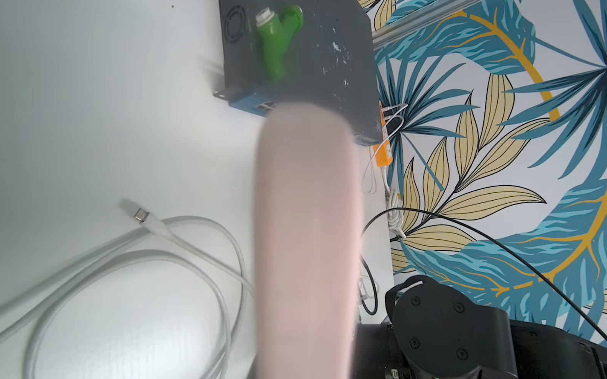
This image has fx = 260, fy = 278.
farther-by the spot at pixel 179,192 vs the spot at pixel 69,345 = 7.5 centimeters
camera depth of the spot at pixel 434,5 = 70.6 centimeters
the spot at pixel 553,76 behind the spot at pixel 227,366 (depth) = 35.1 centimeters
the spot at pixel 321,53 distance from viewpoint = 40.8 centimeters
the spot at pixel 311,376 observed depth = 6.0 centimeters
d(the spot at pixel 311,376, the spot at pixel 553,76) = 81.4 centimeters
